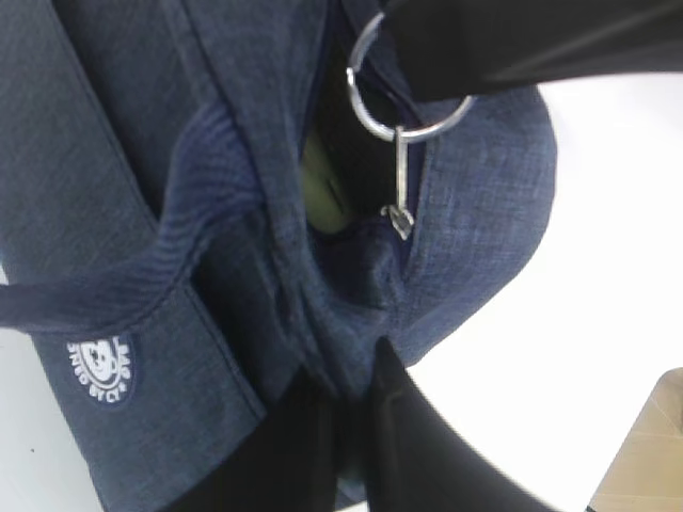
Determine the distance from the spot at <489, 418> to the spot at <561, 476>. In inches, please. About 2.2 inches.
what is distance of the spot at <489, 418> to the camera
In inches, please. About 12.3 inches.
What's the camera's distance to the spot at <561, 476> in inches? About 12.4 inches.
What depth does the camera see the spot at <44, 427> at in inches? About 8.8 inches.
